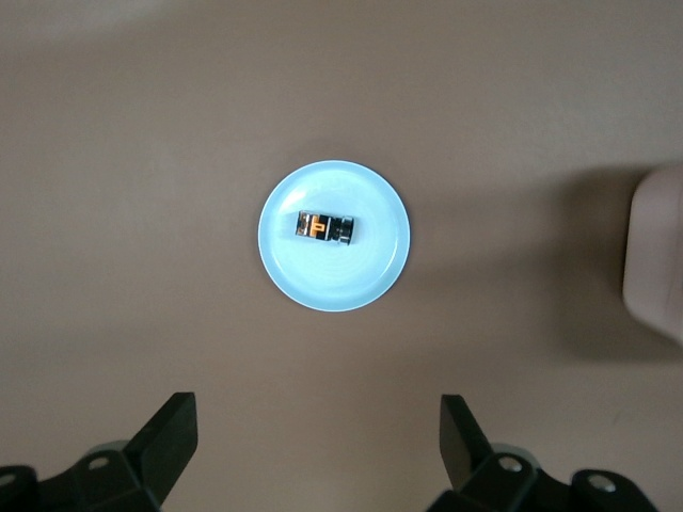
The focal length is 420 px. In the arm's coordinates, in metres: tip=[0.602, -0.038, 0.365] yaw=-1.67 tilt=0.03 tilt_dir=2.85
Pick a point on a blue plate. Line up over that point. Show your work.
Blue plate: pixel (328, 276)
Spot straight below the gripper: (338, 276)
Error right in the picture ≈ -0.014 m
Error up in the picture ≈ -0.001 m
Picture right, in the arm's axes = (cos(yaw), sin(yaw)) = (cos(-1.67), sin(-1.67)) = (-0.099, -0.995)
Picture up, in the arm's axes = (-sin(yaw), cos(yaw)) = (0.995, -0.099)
Move = error right × picture right + error up × picture up = -0.014 × (-0.099, -0.995) + (-0.001) × (0.995, -0.099) = (0.000, 0.014) m
Goal = tip + move = (0.602, -0.038) + (0.000, 0.014) = (0.602, -0.024) m
Length of the move = √(0.000² + 0.014²) = 0.014 m
Lined up before moving (within 0.02 m)? 0.014 < 0.02, so yes
